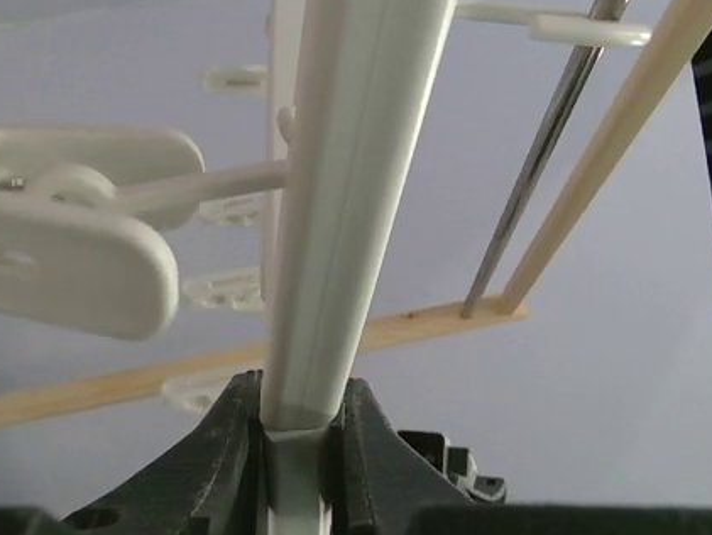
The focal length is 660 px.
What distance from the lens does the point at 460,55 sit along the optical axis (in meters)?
0.804

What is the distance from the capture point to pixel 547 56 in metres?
0.808

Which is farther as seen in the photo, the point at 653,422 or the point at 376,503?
the point at 653,422

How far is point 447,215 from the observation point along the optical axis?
0.814 metres

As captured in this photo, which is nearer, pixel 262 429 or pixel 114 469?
pixel 262 429

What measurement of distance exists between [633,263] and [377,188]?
0.816m

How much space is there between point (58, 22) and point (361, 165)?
0.835 meters

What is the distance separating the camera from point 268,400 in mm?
105

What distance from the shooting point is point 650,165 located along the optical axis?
816 millimetres

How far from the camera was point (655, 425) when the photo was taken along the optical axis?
83.7cm

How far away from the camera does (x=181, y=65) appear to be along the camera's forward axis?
2.594 ft

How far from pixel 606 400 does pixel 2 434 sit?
29.83 inches

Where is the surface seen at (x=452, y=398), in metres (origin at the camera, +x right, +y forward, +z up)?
(0.120, 0.824, -0.164)

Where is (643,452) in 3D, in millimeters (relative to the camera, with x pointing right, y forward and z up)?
(365, 839, -236)

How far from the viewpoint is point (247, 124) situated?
2.613ft

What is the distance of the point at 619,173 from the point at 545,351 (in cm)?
23.3

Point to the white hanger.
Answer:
(371, 58)

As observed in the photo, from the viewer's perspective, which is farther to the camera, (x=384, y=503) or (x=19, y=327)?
(x=19, y=327)
